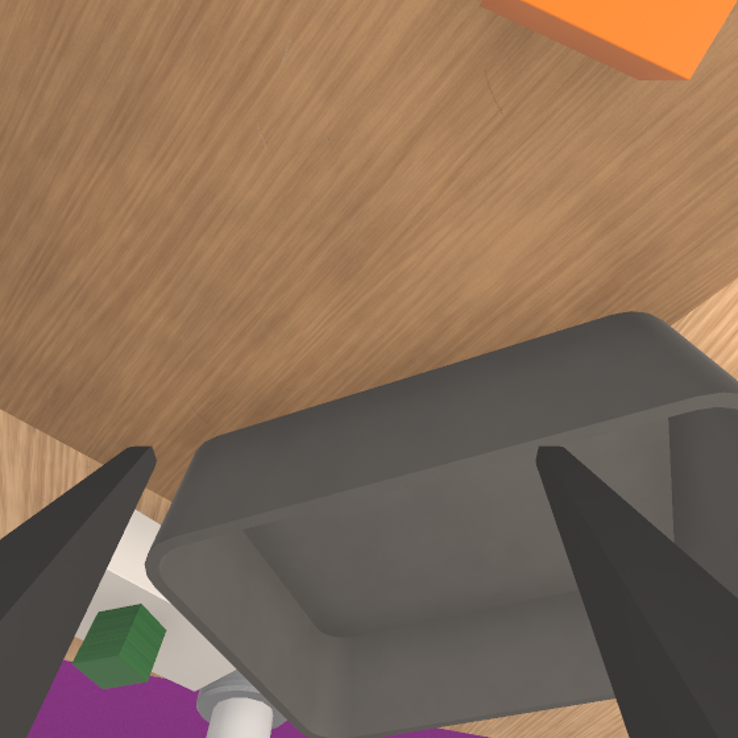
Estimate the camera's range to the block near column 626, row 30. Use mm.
157 millimeters
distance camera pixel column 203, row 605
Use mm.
272 millimeters
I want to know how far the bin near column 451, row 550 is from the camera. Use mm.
347 millimeters
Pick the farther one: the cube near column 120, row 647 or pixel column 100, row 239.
The cube near column 120, row 647
